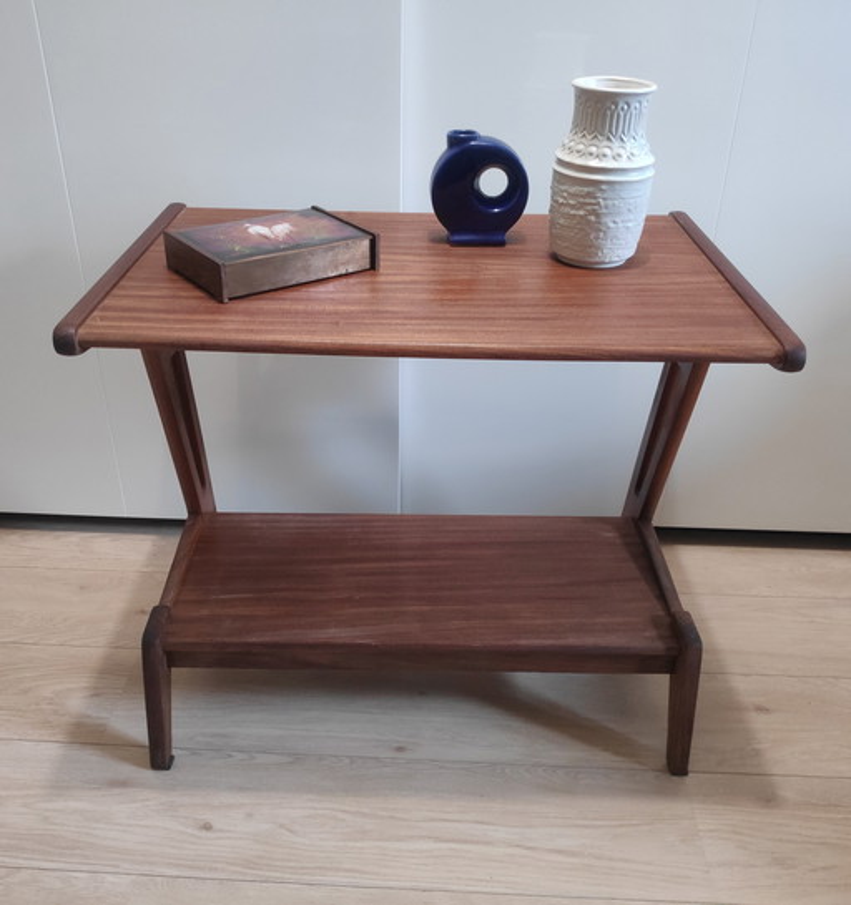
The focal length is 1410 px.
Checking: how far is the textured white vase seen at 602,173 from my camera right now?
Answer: roughly 1.48 m
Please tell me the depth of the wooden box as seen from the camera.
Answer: roughly 1.46 m
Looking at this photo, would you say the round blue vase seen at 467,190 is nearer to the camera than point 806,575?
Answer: yes
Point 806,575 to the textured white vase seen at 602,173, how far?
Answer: roughly 0.83 m
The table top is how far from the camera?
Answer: roughly 1.45 m
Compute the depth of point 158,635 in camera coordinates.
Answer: roughly 1.61 m
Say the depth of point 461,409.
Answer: roughly 1.98 m
